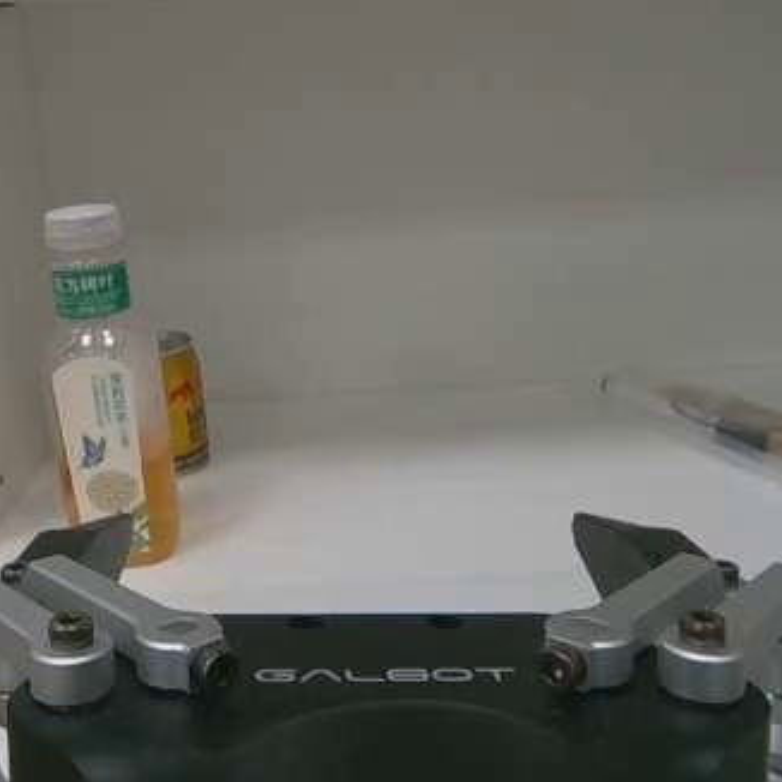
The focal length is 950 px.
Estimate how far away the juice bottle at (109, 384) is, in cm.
51.0
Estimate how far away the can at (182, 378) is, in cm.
65.9
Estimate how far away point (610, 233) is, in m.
0.743
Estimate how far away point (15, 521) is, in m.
0.603
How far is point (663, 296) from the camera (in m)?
0.756
